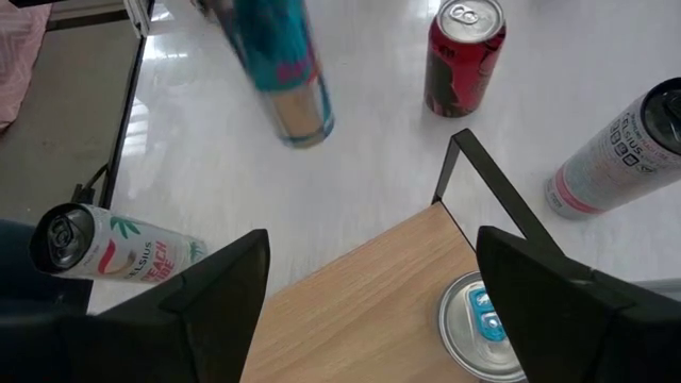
* **the red cola can located at (466,33) offset left or right of the gripper:** Right by 0.093 m
* **Image vertical correction to aim the fingers at the black frame rail located at (464,144):** Up
* **the black frame rail located at (464,144) left-right relation to gripper:** Right
* **the red cola can located at (466,33) along-axis offset from the gripper tips:** 0.212 m
* **Image vertical correction to aim the fingers at the red cola can located at (466,33):** Up
* **viewer distance to the black frame rail located at (464,144):** 0.198 m
